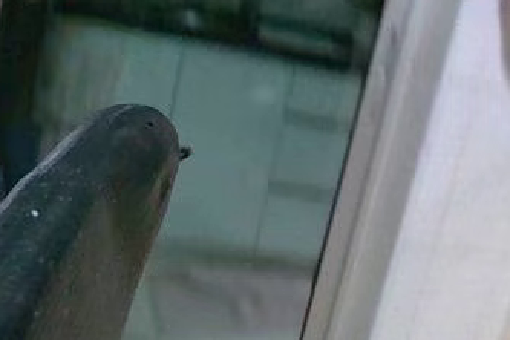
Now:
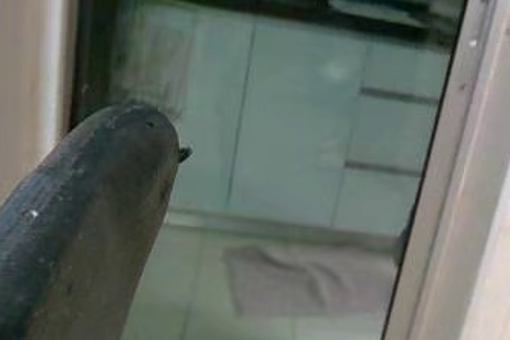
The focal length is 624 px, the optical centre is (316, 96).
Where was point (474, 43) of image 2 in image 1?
[382, 77]
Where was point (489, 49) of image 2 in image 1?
[396, 83]
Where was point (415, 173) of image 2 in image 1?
[330, 195]
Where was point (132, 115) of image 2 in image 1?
on the gripper
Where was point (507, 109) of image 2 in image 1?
[416, 137]
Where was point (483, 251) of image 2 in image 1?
[391, 268]
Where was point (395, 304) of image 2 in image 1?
[311, 318]
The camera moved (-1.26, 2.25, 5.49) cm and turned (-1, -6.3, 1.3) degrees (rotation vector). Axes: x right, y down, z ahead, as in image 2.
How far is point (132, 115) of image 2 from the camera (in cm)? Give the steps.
Same point in image 1: it moves with the camera, so can't triangulate
Estimated depth: about 9.2 cm
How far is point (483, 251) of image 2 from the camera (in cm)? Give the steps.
Same point in image 1: (391, 268)
Lens distortion: small
Corrected for the turn = (391, 268) rotated by (1, 6.3, -1.3) degrees = (465, 257)
Parallax in x = 465 - 483 = -18 px
Pixels from centre = 465 - 316 = 149 px
Depth = (focal length * move right - pixels from centre * move ahead) / parallax = (624 * (-1.26) - 149 * 5.49) / (-18) = (-786.24 - 818.01) / (-18) = -1604.25 / (-18) = 89.1 cm
